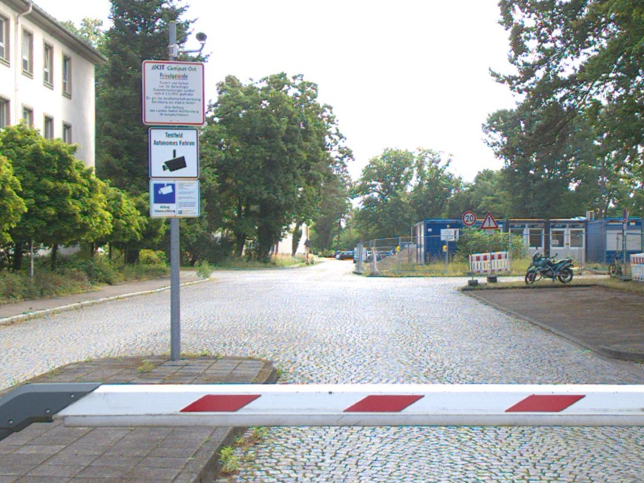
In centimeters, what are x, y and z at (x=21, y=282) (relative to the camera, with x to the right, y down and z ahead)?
(-884, 116, 2912)

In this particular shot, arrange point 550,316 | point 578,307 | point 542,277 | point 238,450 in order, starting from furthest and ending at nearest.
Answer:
point 542,277 > point 578,307 > point 550,316 > point 238,450

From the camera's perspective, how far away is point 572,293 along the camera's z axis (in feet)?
109

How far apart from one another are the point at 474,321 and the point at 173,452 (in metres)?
16.1

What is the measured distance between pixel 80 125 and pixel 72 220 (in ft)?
79.0

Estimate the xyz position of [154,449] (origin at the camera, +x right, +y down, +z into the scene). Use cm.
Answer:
(-116, 138, 683)

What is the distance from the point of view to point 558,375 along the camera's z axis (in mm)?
12694

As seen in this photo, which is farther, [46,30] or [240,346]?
[46,30]

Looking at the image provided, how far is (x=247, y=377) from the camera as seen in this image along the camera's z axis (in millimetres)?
10481

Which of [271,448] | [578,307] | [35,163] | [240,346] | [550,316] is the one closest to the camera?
[271,448]

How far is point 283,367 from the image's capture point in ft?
41.4

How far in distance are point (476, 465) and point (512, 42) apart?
34716mm

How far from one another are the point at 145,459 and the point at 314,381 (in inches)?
199

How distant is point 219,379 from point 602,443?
4018 mm

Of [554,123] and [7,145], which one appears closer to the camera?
[7,145]

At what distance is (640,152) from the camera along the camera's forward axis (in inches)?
1458

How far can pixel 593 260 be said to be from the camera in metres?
59.5

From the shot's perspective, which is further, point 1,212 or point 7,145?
point 7,145

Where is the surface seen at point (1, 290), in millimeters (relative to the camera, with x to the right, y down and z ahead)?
(-8977, 1304, 27701)

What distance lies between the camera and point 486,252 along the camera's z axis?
182ft

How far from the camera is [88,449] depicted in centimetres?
673

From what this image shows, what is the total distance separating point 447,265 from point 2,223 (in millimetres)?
29174

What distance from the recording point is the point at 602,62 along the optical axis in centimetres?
2834
